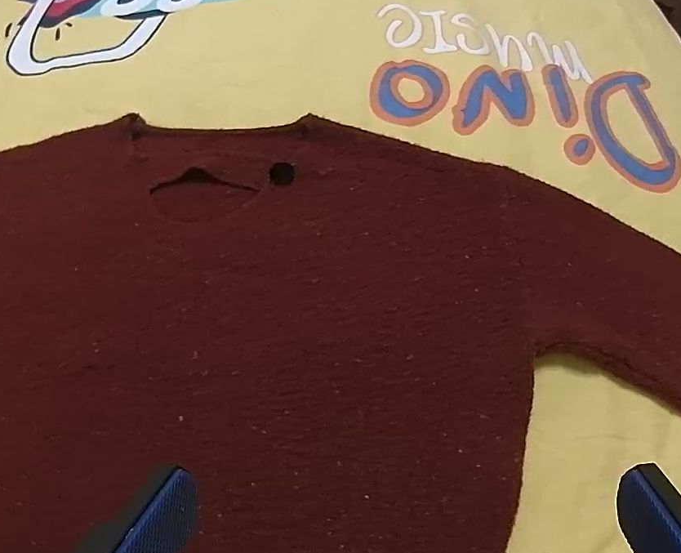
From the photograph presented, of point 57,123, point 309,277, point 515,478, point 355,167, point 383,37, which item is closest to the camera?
point 515,478

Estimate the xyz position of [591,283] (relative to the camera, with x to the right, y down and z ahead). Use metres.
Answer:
(0.198, 0.003, 0.366)

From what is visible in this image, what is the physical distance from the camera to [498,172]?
0.419 m

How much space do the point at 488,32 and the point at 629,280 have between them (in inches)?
15.92

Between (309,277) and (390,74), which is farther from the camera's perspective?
(390,74)

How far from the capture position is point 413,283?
0.363 metres

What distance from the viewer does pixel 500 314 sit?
350 mm

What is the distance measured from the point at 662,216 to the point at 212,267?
425 millimetres

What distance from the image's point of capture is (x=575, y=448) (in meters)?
0.315

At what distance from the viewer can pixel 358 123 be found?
0.472 metres

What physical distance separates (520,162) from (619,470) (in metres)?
0.294

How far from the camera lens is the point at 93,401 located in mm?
310

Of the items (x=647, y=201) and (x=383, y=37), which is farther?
(x=383, y=37)

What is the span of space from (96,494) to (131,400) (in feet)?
0.222

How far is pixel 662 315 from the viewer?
35.5cm

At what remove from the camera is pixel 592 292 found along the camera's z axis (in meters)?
0.362

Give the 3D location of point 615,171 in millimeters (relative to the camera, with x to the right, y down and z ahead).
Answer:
(280, -116, 461)

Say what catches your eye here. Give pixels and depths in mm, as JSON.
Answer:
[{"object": "small black button", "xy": [282, 175], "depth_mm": 414}]
